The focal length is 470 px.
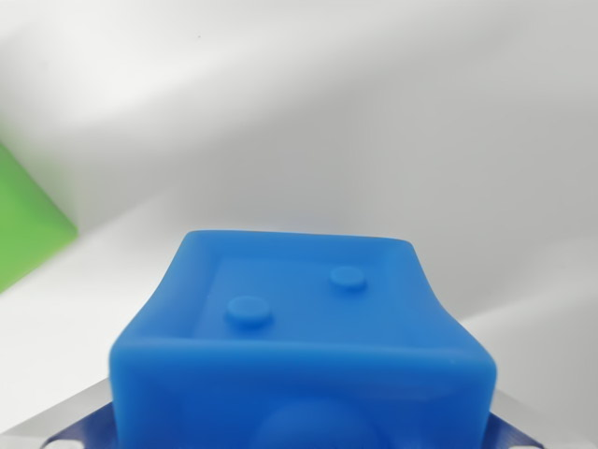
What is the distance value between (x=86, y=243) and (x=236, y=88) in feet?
0.221

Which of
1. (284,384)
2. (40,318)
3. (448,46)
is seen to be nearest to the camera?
(284,384)

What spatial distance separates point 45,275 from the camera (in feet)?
0.496

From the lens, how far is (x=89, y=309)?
0.154 metres

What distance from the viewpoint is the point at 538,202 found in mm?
142

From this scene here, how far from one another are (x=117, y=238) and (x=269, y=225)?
0.047m

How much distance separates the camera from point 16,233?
12.5 cm

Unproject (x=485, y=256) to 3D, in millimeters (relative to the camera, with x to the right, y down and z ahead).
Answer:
(55, 10, 147)

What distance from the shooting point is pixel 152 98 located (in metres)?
0.135

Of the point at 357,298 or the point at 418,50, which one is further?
the point at 418,50

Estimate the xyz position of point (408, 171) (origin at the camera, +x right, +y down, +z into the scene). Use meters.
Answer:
(0.030, -0.016, 0.140)

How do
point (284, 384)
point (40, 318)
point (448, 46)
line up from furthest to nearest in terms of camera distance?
point (40, 318) → point (448, 46) → point (284, 384)

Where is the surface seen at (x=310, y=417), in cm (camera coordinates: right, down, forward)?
(0.1, 2.9, 7.1)

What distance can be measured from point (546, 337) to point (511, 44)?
9.2cm

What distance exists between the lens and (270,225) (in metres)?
0.145

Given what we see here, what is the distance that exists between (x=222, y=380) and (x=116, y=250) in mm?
93

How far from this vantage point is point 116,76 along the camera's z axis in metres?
0.133

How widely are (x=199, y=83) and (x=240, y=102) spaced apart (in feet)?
0.041

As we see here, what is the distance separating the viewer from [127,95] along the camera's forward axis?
134 mm

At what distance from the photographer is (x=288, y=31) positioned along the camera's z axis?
0.423 ft

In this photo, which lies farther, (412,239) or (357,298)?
(412,239)

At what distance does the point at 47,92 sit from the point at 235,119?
53mm

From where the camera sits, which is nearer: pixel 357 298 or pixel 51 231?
pixel 357 298
